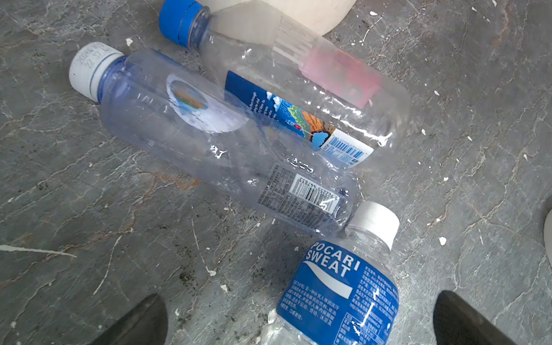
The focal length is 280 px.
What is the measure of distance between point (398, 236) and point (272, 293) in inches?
4.48

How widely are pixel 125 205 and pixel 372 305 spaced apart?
6.38 inches

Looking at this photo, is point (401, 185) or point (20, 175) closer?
point (20, 175)

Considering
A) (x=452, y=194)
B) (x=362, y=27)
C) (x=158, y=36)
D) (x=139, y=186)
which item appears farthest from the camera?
(x=362, y=27)

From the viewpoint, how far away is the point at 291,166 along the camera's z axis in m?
0.16

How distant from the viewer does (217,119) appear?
0.529ft

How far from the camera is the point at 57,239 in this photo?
18.0cm

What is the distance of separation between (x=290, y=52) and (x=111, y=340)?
156mm

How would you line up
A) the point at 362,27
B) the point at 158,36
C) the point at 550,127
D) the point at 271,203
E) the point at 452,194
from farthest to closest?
the point at 550,127, the point at 362,27, the point at 452,194, the point at 158,36, the point at 271,203

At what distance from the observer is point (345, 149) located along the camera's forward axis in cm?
18.4

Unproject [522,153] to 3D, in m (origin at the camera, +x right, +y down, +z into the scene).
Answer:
(0.277, -0.020, 0.283)

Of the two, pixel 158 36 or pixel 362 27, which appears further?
pixel 362 27

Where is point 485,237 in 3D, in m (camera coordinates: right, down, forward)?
(0.200, 0.058, 0.247)

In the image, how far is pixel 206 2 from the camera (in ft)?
0.67

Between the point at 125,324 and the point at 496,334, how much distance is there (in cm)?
10.0

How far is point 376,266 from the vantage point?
0.16 metres

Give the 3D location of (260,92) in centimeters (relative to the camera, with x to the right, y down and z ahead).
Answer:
(-0.9, -4.8, 17.3)

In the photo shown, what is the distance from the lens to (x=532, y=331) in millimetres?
236

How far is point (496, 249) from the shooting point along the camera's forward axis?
24.7 centimetres

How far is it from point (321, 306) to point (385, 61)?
0.23 meters

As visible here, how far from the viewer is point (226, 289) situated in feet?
0.63

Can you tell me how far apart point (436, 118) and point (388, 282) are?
18.7 cm

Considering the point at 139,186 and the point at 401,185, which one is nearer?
the point at 139,186
